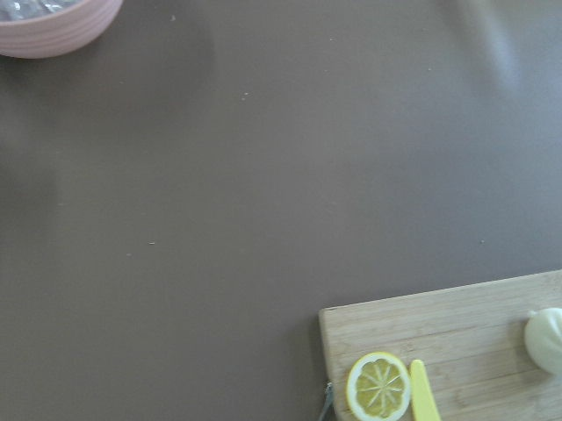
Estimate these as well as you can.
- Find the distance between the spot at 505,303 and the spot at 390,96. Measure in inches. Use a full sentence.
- The distance separating the spot at 505,303 and the spot at 390,96 is roughly 10.0 in.
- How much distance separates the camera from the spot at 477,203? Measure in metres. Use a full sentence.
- In camera coordinates, the spot at 477,203 has a depth of 0.448 m.
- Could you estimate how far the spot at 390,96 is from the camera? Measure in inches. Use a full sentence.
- The spot at 390,96 is at a depth of 18.6 in.
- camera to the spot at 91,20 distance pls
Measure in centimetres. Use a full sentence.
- From the viewpoint of this photo, the spot at 91,20 is 37.1 cm away.
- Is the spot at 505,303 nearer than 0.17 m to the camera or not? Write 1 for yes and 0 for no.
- 0
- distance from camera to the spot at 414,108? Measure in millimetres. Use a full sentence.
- The spot at 414,108 has a depth from the camera of 471 mm.
